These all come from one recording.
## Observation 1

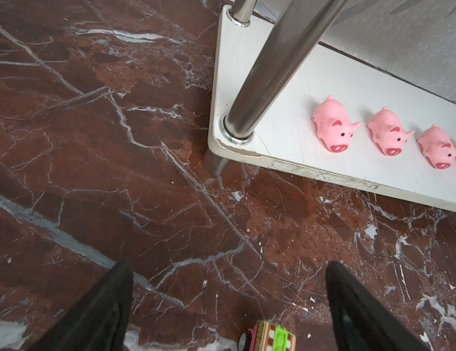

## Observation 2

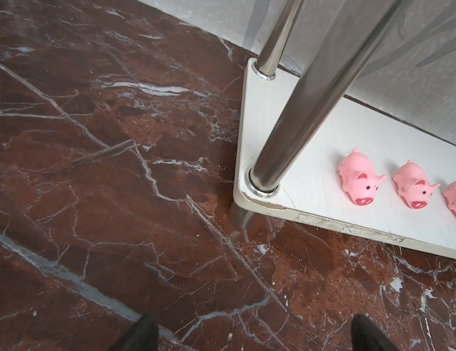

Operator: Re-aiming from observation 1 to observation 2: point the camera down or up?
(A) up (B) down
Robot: (A) up
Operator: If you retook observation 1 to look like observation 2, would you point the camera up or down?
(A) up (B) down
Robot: (A) up
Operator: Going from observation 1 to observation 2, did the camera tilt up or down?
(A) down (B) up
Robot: (B) up
